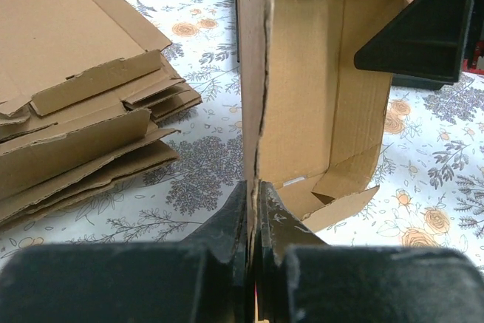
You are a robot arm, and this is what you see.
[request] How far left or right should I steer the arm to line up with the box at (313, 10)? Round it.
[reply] 4 cm right
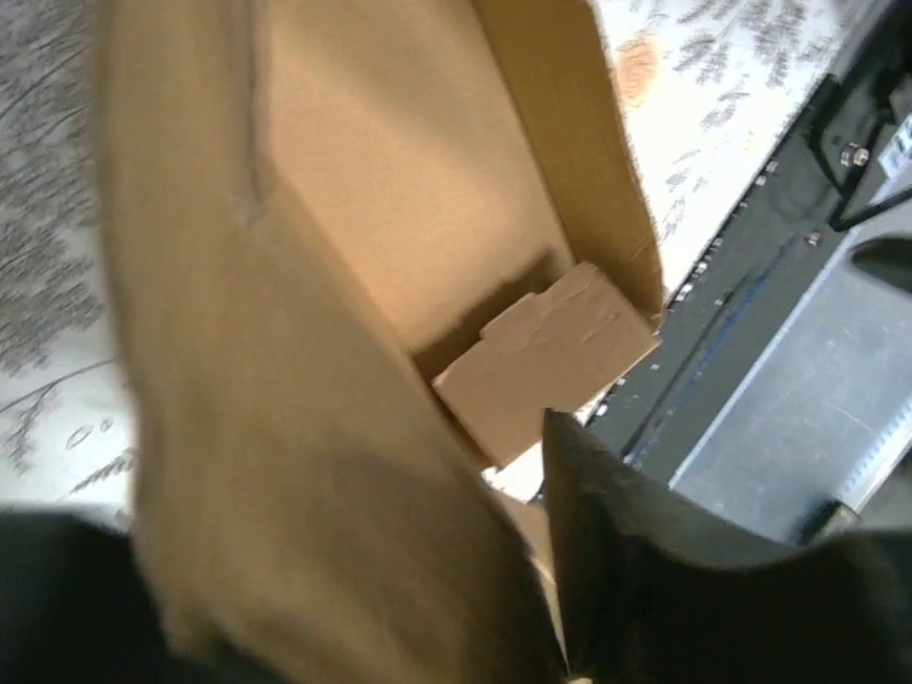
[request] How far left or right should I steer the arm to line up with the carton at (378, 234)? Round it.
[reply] 4 cm left
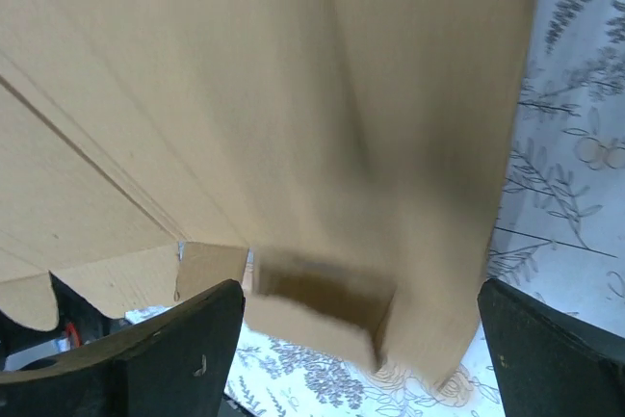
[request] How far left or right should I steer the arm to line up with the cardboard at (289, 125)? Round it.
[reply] 3 cm left
